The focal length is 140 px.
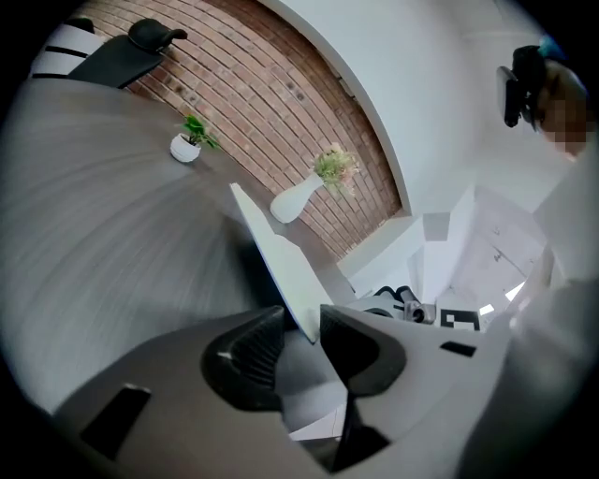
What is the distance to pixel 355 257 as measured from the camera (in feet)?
3.70

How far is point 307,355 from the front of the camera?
16.8 cm

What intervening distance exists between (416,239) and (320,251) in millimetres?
1002

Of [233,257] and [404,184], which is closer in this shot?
[233,257]

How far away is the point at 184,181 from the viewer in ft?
0.66

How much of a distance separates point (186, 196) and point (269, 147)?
0.58 metres

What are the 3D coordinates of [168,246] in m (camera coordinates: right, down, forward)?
(-0.140, 0.007, 0.118)

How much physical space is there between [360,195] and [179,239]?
3.242 ft

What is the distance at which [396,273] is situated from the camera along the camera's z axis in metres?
1.67

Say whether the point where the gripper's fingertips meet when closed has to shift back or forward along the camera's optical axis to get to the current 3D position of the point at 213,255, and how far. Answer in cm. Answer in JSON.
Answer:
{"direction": "forward", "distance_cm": 5.3}

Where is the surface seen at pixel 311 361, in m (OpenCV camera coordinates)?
(0.015, 0.173, 0.163)

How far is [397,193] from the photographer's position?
3.143 ft

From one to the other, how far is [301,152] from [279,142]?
0.12 m

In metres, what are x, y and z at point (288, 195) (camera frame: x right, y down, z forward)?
(-0.040, -0.148, 0.464)

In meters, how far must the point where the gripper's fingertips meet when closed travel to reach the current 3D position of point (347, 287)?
0.57

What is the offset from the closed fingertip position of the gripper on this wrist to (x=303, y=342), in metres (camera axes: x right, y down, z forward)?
(-0.003, 0.099, 0.071)

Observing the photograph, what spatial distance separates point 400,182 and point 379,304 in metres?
0.97

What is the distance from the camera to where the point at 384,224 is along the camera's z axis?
1092 mm

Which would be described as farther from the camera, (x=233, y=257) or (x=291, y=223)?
(x=291, y=223)

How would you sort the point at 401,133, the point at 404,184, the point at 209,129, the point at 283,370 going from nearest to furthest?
the point at 283,370 → the point at 209,129 → the point at 401,133 → the point at 404,184

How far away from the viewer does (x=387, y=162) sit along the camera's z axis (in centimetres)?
79.5

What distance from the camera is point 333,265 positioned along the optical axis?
713 mm

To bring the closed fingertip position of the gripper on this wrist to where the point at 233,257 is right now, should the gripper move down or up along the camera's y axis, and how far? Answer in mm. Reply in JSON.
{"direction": "up", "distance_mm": 27}

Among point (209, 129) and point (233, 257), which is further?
point (209, 129)

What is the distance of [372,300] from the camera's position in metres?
0.17

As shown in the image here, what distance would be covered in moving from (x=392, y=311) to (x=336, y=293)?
0.29m

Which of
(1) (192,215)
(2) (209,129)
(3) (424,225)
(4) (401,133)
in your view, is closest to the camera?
(1) (192,215)
